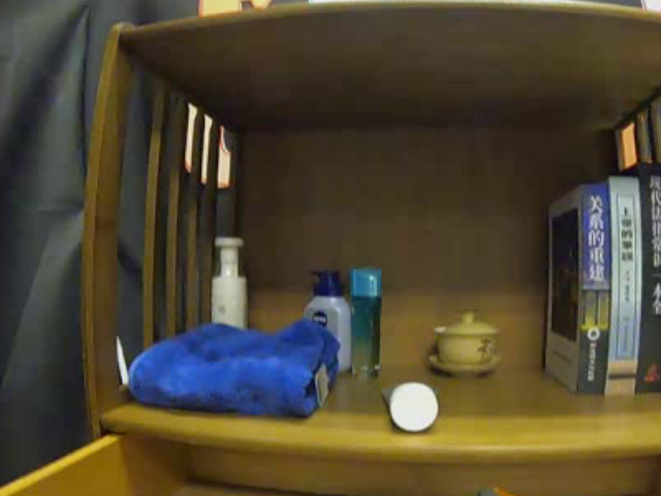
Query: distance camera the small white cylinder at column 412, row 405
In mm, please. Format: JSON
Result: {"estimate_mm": 407}
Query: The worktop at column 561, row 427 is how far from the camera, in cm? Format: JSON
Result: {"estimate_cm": 39.6}
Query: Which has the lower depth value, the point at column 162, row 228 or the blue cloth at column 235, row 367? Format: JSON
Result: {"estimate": "blue cloth at column 235, row 367"}
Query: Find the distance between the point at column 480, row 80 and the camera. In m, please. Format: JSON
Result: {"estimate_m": 0.562}
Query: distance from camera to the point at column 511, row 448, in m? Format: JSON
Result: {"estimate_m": 0.361}
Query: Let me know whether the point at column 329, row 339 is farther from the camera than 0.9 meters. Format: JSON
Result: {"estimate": false}
